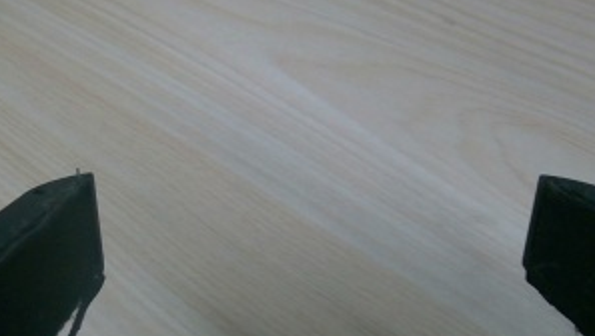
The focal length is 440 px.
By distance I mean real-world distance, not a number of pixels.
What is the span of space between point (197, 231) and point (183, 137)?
0.04 metres

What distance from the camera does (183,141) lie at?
0.16 m

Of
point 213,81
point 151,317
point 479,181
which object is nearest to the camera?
point 151,317

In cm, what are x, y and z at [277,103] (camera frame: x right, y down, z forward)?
(-0.8, -2.6, 17.2)

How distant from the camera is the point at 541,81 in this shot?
0.18 m

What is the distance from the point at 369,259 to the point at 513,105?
0.278 ft

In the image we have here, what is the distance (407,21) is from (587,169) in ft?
0.30

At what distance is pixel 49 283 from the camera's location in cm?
6.8

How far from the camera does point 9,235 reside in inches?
2.39

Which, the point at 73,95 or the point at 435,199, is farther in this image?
the point at 73,95

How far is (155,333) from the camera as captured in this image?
134 mm

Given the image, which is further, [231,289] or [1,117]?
[1,117]

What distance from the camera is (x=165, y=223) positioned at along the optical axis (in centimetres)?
15.0

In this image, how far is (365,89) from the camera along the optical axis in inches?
6.90

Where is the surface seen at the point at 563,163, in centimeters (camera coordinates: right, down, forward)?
(9.5, -0.2, 16.0)

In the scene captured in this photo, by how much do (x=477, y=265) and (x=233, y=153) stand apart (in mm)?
92

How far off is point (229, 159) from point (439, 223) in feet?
0.25

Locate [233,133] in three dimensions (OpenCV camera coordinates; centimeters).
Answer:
(-2.5, -1.4, 16.6)

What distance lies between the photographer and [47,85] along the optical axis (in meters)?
0.18

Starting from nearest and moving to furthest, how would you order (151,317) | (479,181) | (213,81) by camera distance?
(151,317) < (479,181) < (213,81)

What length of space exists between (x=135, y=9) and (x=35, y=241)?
0.16 meters

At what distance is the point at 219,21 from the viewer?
19.2 cm

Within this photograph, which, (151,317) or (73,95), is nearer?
(151,317)
